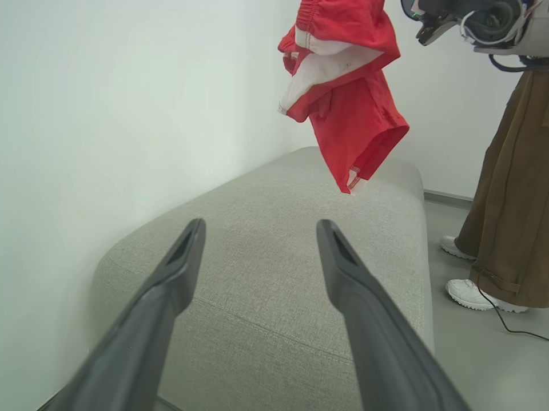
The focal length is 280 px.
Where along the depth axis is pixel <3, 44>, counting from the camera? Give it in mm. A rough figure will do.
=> 324 mm
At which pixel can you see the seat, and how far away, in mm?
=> <271, 274>, 410 mm
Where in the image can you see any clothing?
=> <345, 108>
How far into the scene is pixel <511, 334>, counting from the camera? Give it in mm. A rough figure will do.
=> 817 mm
